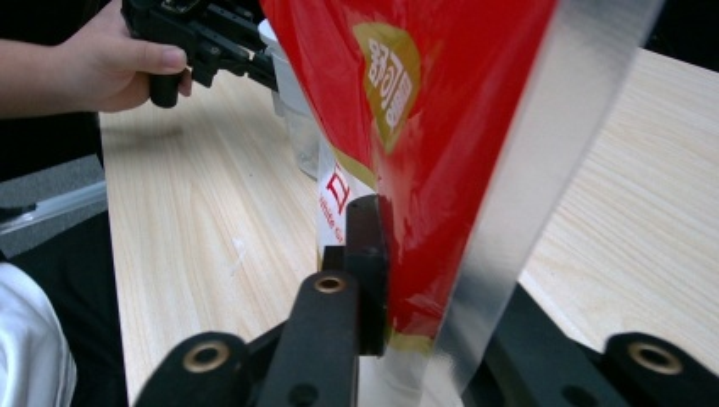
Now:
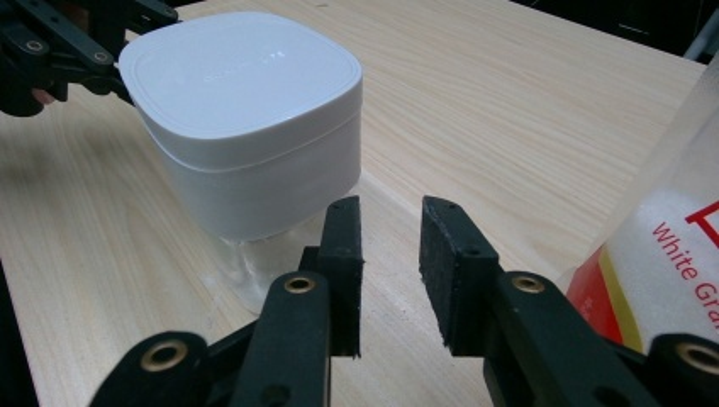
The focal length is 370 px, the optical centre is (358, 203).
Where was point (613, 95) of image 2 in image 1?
[642, 114]
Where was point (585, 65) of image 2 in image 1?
[623, 83]
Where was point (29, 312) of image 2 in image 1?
[120, 250]
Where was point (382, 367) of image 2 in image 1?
hidden
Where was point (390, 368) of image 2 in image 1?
hidden
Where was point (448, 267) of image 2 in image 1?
on the gripper
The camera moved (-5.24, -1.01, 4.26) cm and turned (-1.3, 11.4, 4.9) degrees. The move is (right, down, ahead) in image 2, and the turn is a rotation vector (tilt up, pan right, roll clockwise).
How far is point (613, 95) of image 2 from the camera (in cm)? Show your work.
Match in image 1: (642, 114)
Lens distortion: small
With the camera's turn undone = (642, 114) rotated by (1.3, -11.4, -4.9) degrees = (533, 97)
Parallax in x = 533 - 613 = -80 px
Pixels from centre = 533 - 358 = 175 px
Depth = (focal length * move right - pixels from centre * move ahead) / parallax = (370 * (-5.24) - 175 * 4.26) / (-80) = (-1938.8 - 745.5) / (-80) = -2684.3 / (-80) = 33.6 cm
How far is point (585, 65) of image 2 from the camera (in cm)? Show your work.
Match in image 1: (623, 83)
Lens distortion: small
With the camera's turn undone = (623, 83) rotated by (1.3, -11.4, -4.9) degrees = (516, 70)
Parallax in x = 516 - 585 = -69 px
Pixels from centre = 516 - 358 = 158 px
Depth = (focal length * move right - pixels from centre * move ahead) / parallax = (370 * (-5.24) - 158 * 4.26) / (-69) = (-1938.8 - 673.08) / (-69) = -2611.88 / (-69) = 37.9 cm
